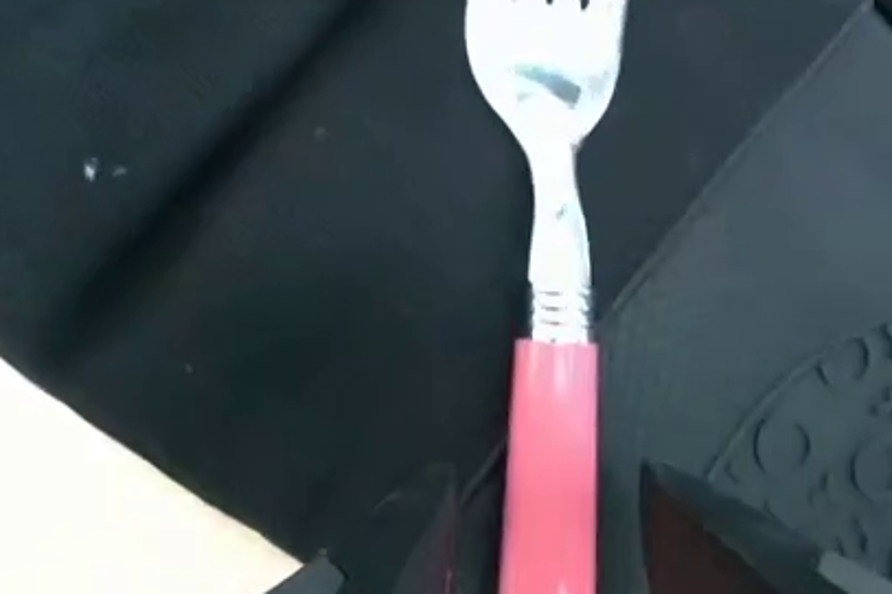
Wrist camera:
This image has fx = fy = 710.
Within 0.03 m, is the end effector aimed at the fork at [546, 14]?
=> No
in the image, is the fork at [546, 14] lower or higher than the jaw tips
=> Higher
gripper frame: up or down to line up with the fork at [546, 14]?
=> Up
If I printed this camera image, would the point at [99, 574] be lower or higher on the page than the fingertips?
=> Lower
